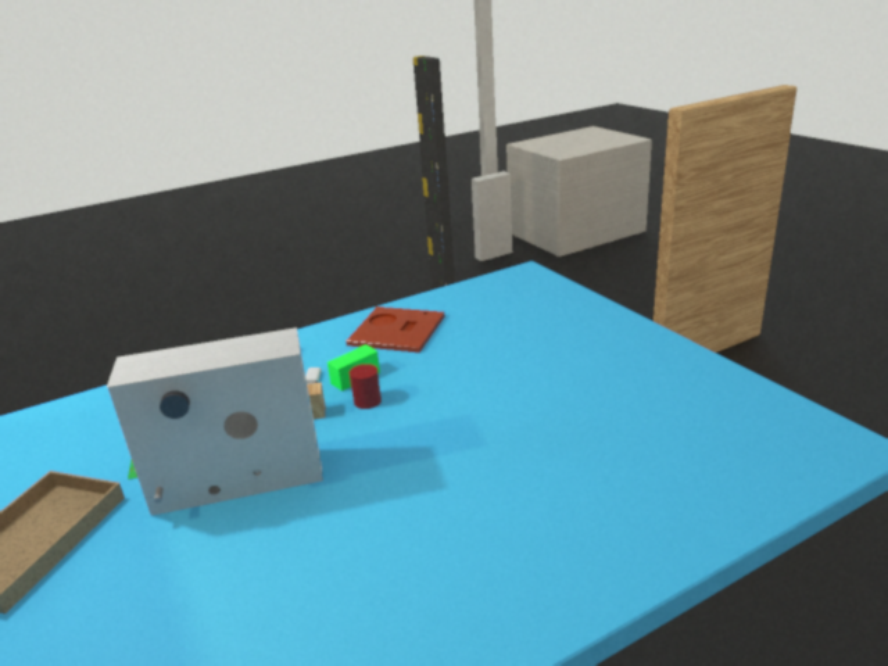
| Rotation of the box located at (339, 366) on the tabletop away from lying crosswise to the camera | 41 degrees |
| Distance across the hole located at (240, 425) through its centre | 34 mm |
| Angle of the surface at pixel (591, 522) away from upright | 90 degrees |
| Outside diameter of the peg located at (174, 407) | 28 mm |
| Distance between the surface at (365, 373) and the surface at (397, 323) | 216 mm |
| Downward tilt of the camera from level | 27 degrees |
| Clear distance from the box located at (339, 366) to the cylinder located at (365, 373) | 28 mm |
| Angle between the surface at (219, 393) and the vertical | 0 degrees |
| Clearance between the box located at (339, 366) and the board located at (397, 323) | 51 mm |
